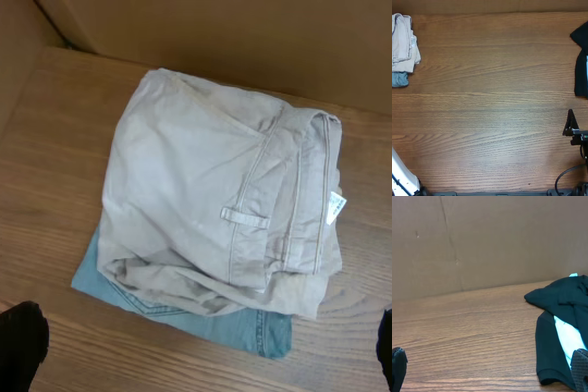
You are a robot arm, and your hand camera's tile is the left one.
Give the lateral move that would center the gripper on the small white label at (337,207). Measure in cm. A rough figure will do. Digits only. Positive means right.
15
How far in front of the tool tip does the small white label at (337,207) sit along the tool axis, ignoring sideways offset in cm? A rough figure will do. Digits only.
30
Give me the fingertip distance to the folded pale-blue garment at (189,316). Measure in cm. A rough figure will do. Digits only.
32
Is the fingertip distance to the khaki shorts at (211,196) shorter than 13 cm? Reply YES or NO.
NO
